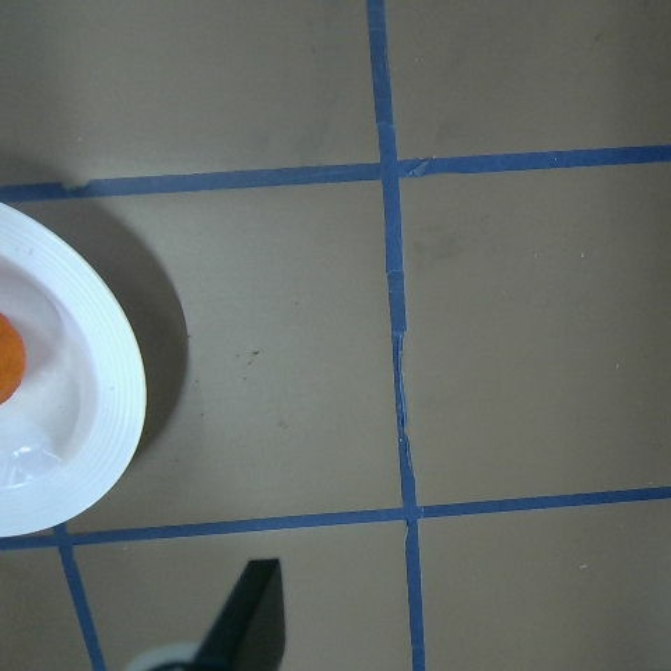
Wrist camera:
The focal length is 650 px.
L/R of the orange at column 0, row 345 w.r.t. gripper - left
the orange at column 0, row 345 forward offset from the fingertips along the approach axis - 8.7 in
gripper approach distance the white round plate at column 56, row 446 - 9.9 in
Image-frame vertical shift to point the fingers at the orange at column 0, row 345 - up
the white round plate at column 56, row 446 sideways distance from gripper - left: 9.9 in
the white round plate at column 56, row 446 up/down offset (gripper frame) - down: 1.4 in
